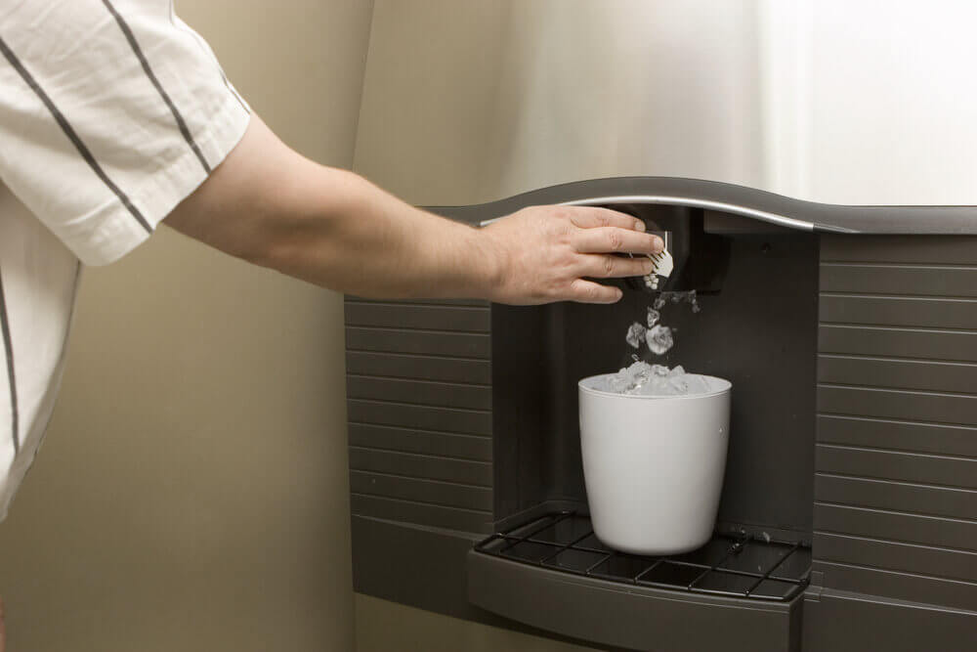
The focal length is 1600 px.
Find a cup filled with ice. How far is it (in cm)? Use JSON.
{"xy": [654, 456], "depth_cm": 157.8}
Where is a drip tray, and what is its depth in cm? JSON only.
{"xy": [662, 573], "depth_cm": 159.4}
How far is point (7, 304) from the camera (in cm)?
114.1
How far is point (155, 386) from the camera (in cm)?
165.9
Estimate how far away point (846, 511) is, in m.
1.482
